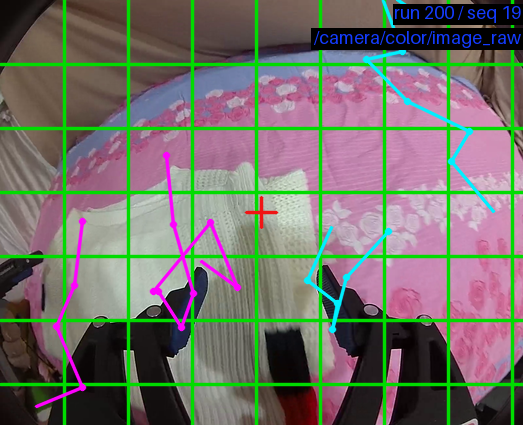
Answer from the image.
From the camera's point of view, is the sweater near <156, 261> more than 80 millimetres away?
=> yes
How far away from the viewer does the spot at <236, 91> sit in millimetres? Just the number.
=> 322
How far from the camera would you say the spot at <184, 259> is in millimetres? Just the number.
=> 162
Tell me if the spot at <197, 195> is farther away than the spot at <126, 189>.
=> no
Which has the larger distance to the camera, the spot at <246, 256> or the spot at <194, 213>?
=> spot at <194, 213>
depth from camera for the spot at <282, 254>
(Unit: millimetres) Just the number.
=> 133
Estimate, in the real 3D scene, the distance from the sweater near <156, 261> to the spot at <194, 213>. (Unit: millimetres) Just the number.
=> 60
